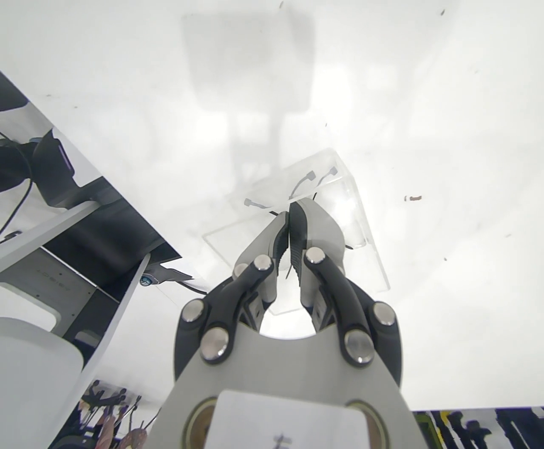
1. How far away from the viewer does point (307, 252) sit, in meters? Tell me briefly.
The estimated depth of point (307, 252) from the camera is 0.09 m.
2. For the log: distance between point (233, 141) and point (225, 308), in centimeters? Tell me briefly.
Between point (233, 141) and point (225, 308), the distance is 10 cm.
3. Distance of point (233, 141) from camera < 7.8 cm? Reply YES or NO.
NO
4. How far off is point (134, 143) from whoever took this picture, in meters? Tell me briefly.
Point (134, 143) lies at roughly 0.13 m from the camera.
